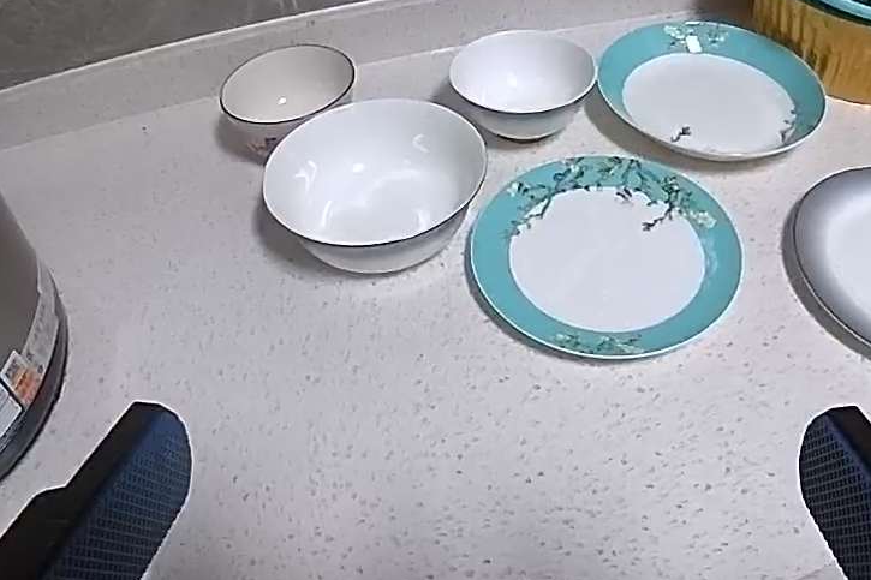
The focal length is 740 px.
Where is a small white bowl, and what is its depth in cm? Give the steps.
Pixel: (520, 82)
Edges: (449, 85), (592, 85)
Span in the image = 592 - 449 = 143 px
True span ≈ 12.2 cm
Depth = focal length × true span / span in the image = 740 × 12.2 / 143 = 63.1 cm
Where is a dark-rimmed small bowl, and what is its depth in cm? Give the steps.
Pixel: (286, 90)
Edges: (230, 121), (342, 51)
Span in the image = √((342 - 230)² + (121 - 51)²) = 132 px
True span ≈ 11.5 cm
Depth = focal length × true span / span in the image = 740 × 11.5 / 132 = 64.5 cm
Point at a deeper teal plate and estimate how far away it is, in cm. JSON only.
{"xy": [710, 106], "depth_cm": 64.6}
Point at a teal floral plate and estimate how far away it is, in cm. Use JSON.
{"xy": [604, 256], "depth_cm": 51.4}
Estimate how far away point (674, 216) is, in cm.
53.9
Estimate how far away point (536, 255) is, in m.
0.52
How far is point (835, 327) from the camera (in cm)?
46.3
